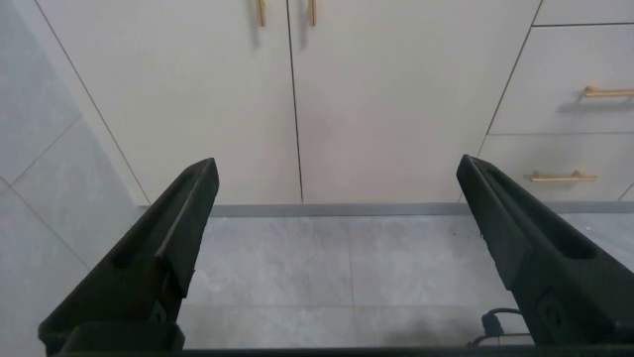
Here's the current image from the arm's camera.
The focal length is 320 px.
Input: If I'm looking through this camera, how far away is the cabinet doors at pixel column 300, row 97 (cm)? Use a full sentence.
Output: The estimated depth of the cabinet doors at pixel column 300, row 97 from the camera is 63.8 centimetres.
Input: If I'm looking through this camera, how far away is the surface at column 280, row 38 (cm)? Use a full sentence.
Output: The estimated depth of the surface at column 280, row 38 from the camera is 55.5 centimetres.
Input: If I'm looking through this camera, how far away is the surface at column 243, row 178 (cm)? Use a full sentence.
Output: The estimated depth of the surface at column 243, row 178 from the camera is 79.4 centimetres.
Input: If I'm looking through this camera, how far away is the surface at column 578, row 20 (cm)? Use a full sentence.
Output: The estimated depth of the surface at column 578, row 20 from the camera is 54.4 centimetres.
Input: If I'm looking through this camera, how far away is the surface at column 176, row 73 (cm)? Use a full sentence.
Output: The estimated depth of the surface at column 176, row 73 from the camera is 59.5 centimetres.
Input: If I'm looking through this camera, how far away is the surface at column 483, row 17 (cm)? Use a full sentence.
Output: The estimated depth of the surface at column 483, row 17 from the camera is 53.4 centimetres.
